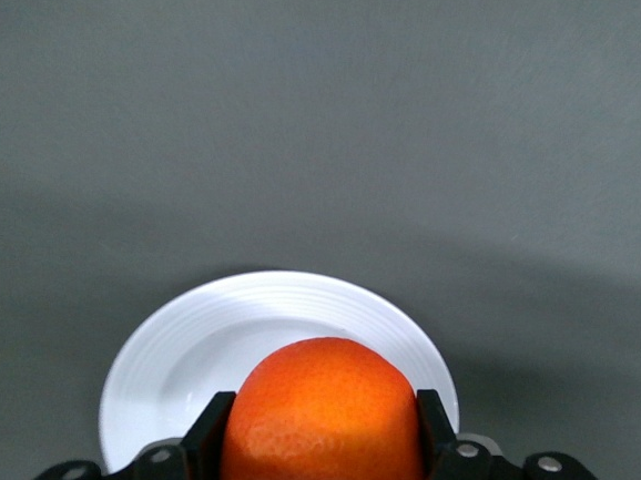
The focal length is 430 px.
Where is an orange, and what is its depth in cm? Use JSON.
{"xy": [321, 438], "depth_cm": 11.9}
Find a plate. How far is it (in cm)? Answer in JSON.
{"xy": [197, 348], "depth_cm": 26.2}
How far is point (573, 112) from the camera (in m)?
0.254
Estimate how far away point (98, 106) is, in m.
0.235
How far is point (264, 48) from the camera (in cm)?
23.3
